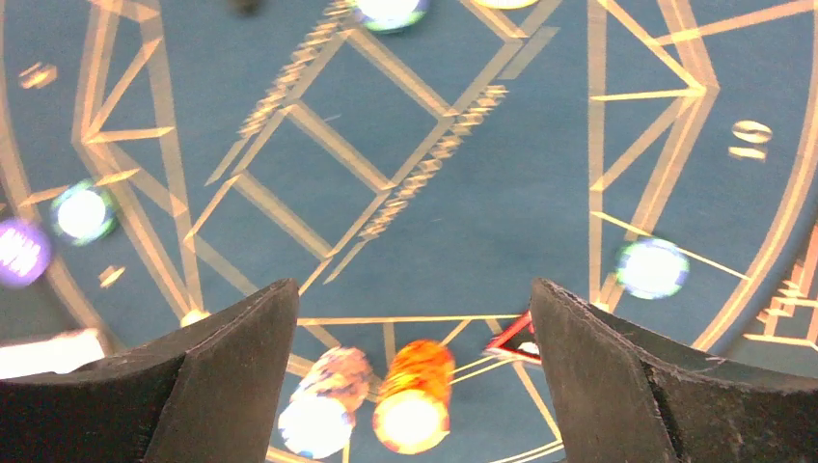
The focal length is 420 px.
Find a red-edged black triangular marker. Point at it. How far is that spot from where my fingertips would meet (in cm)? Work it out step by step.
Where the fingertips would meet: pixel (411, 311), depth ~ 14.8 cm
Red-edged black triangular marker: pixel (512, 344), depth ~ 29.0 cm
Forward = object depth - fingertip depth = 29.0 - 14.8 = 14.2 cm
Right of the fingertips ~ 6.8 cm
Down from the fingertips ~ 4.8 cm
Distance = sqrt(forward**2 + right**2 + down**2) = sqrt(14.2**2 + 6.8**2 + 4.8**2) = 16.5 cm
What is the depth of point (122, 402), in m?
0.058
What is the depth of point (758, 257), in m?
0.270
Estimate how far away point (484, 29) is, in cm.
26.1
